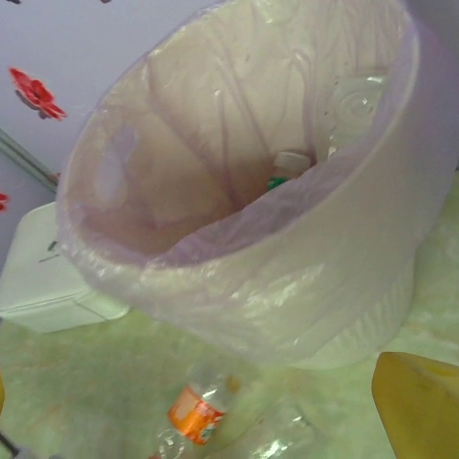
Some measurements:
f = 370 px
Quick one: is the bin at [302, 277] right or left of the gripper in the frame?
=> right
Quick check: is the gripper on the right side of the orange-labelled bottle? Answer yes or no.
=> no
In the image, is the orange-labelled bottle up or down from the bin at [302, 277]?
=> down
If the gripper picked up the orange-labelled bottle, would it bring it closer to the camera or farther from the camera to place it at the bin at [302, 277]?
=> closer
